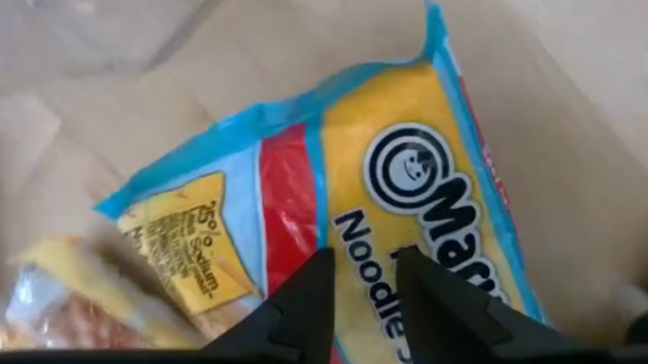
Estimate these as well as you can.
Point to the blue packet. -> 421,208
